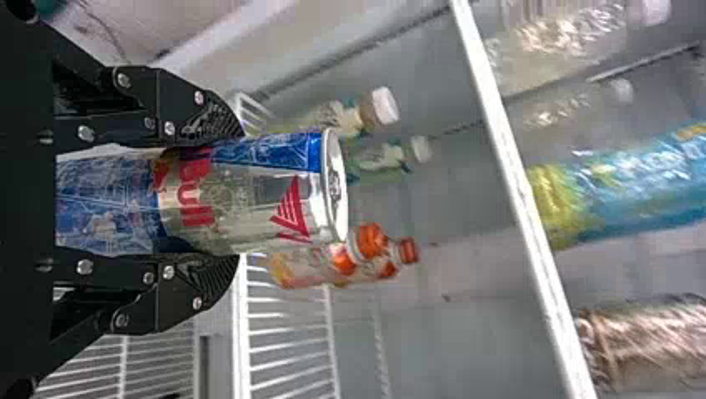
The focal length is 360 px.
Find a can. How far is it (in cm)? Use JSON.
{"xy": [248, 195], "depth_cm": 14.2}
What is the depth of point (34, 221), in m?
0.09
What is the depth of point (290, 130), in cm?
44.2
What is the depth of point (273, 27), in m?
0.40
